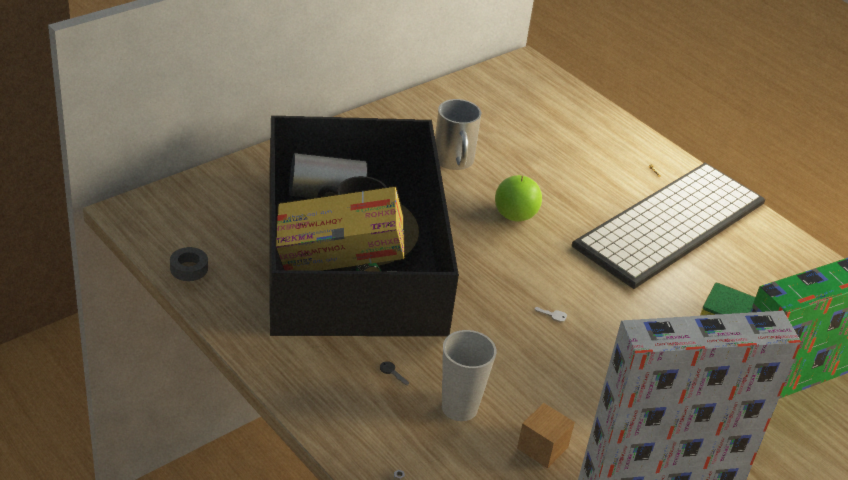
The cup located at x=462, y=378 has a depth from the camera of five feet.
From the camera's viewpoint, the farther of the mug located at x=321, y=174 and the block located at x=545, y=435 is the mug.
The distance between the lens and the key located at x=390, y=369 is six feet.
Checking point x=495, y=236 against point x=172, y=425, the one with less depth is point x=495, y=236.
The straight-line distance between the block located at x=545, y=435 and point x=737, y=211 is two feet.
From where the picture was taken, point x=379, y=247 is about six feet away.
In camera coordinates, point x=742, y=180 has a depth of eleven feet.
